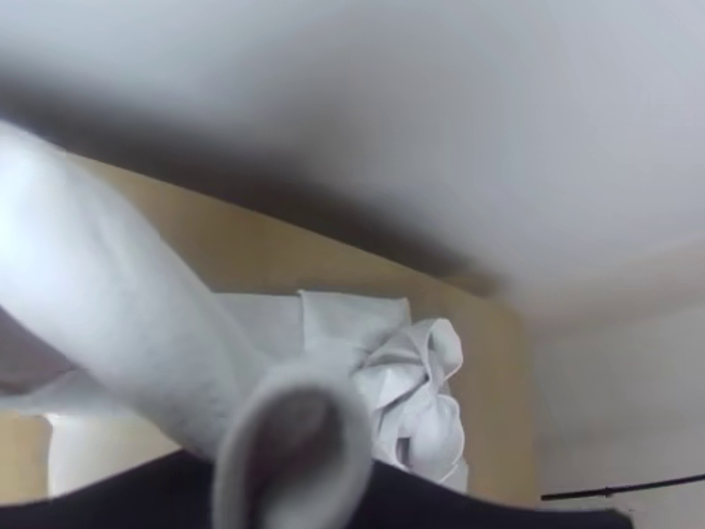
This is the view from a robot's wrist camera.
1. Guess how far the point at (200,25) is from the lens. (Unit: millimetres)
331 millimetres
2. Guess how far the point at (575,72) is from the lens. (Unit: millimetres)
425 millimetres
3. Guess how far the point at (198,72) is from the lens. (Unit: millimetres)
378 millimetres
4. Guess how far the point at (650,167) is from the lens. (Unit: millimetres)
612 millimetres
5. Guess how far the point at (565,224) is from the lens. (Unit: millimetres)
786 millimetres
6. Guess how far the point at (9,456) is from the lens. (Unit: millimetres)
192 millimetres
